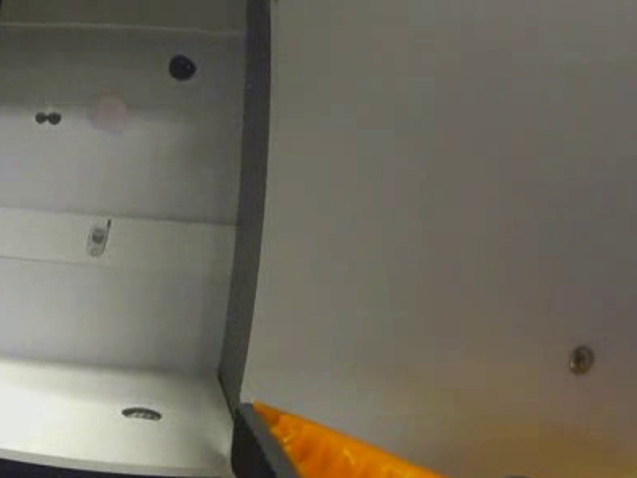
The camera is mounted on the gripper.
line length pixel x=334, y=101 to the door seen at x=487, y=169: 5.6 inches
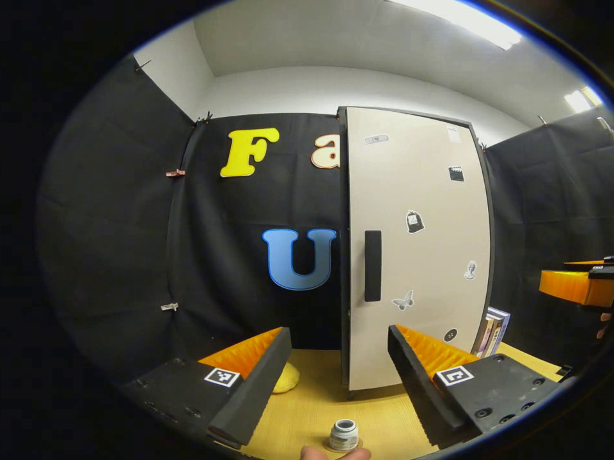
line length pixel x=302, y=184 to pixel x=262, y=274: 18.9 inches
